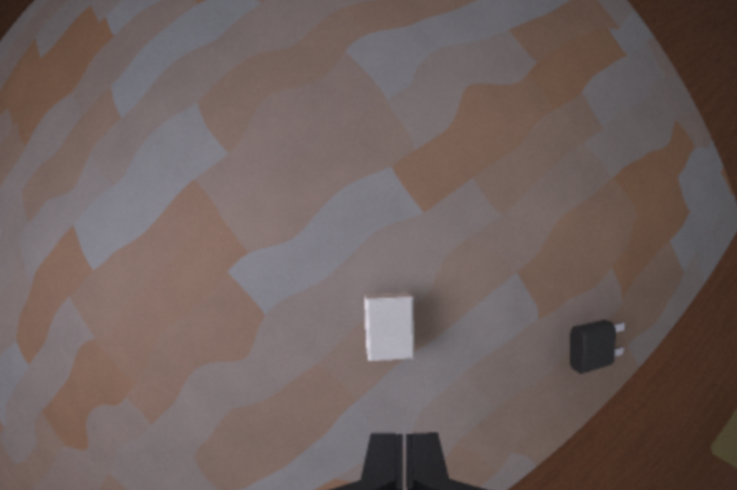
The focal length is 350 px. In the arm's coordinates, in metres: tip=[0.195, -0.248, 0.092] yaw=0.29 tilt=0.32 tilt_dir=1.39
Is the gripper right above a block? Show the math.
Block: at (390, 326)
Spot straight below the gripper: (377, 357)
Gap right in the picture ≈ 0.006 m
Gap up in the picture ≈ 0.027 m
Picture right, in the arm's axes = (cos(yaw), sin(yaw)) = (cos(0.29), sin(0.29)) = (0.958, 0.286)
Picture up, in the arm's axes = (-sin(yaw), cos(yaw)) = (-0.286, 0.958)
Move = gap right * picture right + gap up * picture up = 0.006 * (0.958, 0.286) + 0.027 * (-0.286, 0.958) = (-0.002, 0.028) m
Target = tip + move = (0.195, -0.248) + (-0.002, 0.028) = (0.193, -0.220) m
Length of the move = sqrt((-0.002)^2 + 0.028^2) = 0.028 m
Lined up (within 0.02 m)? 0.028 >= 0.02, so no
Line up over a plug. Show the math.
Plug: at (593, 345)
Spot straight below the gripper: (377, 357)
Gap right in the picture ≈ 0.166 m
Gap up in the picture ≈ 0.001 m
Picture right, in the arm's axes = (cos(yaw), sin(yaw)) = (cos(0.29), sin(0.29)) = (0.958, 0.286)
Picture up, in the arm's axes = (-sin(yaw), cos(yaw)) = (-0.286, 0.958)
Move = gap right * picture right + gap up * picture up = 0.166 * (0.958, 0.286) + 0.001 * (-0.286, 0.958) = (0.159, 0.048) m
Target = tip + move = (0.195, -0.248) + (0.159, 0.048) = (0.354, -0.200) m
Length of the move = sqrt(0.159^2 + 0.048^2) = 0.166 m
Lined up to begin with (within 0.02 m)? 0.166 >= 0.02, so no
